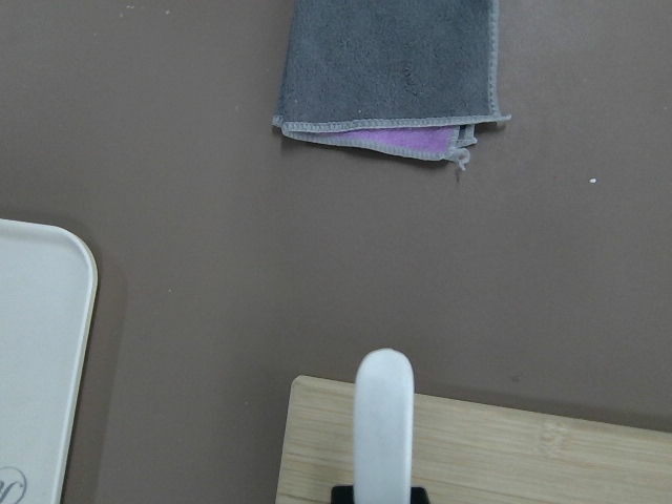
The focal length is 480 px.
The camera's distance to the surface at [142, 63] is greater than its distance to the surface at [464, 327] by 4.2cm.
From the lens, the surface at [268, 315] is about 29.7cm away.
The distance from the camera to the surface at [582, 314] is 27.3cm.
